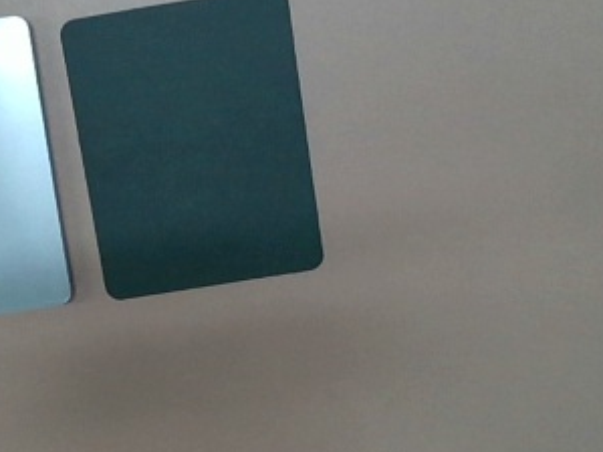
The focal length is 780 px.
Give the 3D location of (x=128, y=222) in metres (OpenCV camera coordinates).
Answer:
(-0.128, -0.002, 0.567)

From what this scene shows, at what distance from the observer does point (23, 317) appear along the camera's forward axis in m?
0.568

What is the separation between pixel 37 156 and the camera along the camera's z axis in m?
0.538

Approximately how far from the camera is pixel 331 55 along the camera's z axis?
56.6 cm

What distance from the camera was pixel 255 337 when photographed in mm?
601

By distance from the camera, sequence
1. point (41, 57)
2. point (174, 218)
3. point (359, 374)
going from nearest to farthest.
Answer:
point (41, 57) → point (174, 218) → point (359, 374)

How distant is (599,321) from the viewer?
64.1cm

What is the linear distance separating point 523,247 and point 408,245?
0.284ft

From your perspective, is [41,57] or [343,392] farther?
[343,392]

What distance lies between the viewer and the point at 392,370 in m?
0.623

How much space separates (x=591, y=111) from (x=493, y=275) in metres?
0.139

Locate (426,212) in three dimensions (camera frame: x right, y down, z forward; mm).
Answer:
(90, -11, 602)

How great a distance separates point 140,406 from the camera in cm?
59.8

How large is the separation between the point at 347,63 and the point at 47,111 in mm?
219

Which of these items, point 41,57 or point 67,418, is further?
point 67,418

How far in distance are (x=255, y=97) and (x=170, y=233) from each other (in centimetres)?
11.7

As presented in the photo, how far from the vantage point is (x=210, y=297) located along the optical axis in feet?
1.934

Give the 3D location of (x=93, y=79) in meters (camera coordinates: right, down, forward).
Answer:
(-0.148, -0.105, 0.542)

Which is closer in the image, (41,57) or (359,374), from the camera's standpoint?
(41,57)

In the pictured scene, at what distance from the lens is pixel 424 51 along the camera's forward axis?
577 millimetres

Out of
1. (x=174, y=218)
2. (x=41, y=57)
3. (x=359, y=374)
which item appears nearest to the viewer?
(x=41, y=57)

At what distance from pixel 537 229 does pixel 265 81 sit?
0.232 metres

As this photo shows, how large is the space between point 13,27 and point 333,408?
1.223ft
